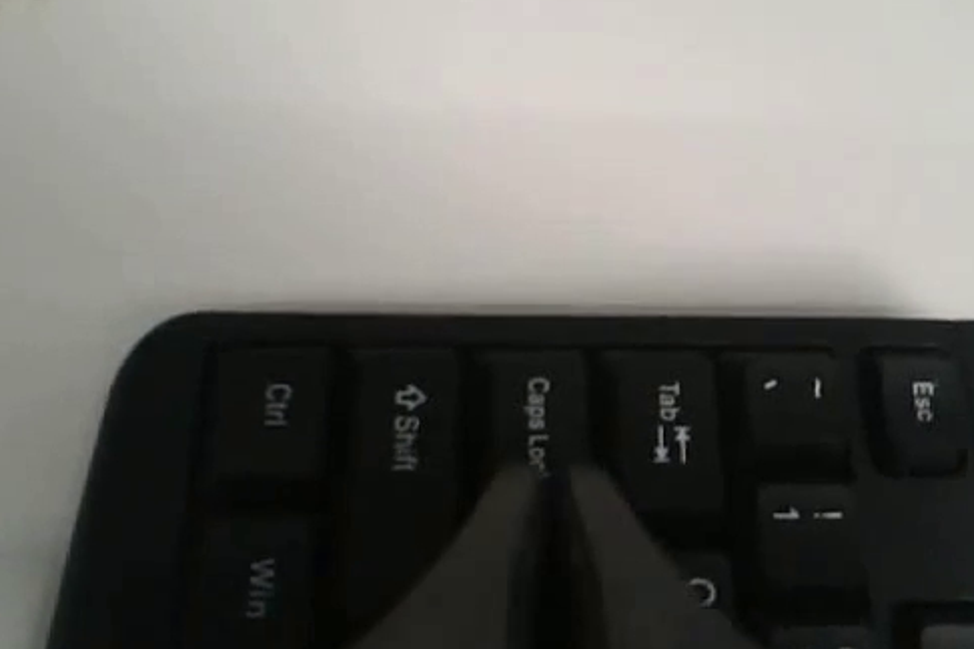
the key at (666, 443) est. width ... 0.6 inches
